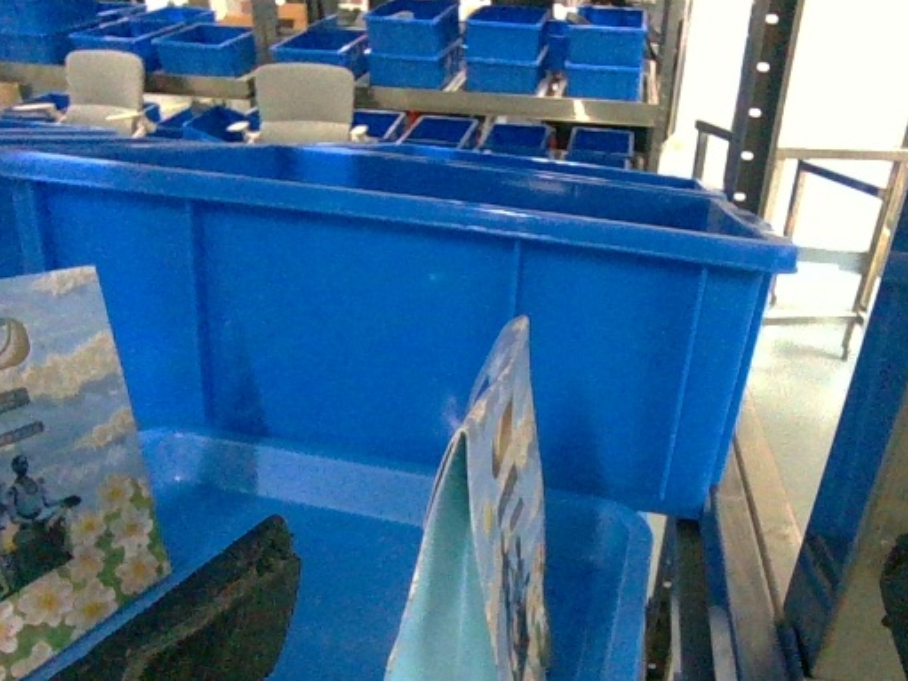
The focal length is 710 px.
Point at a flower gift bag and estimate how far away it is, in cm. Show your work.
Location: (48, 512)
Edge pixels: (56, 272), (56, 651)
Apparent span = 651 - 272 = 379 px
Physical span ≈ 15.8 cm
Distance from the camera = focal length · physical span / apparent span = 710 · 15.8 / 379 = 29.6 cm
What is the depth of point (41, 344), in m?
0.29
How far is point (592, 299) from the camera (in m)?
0.38
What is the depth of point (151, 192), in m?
0.39
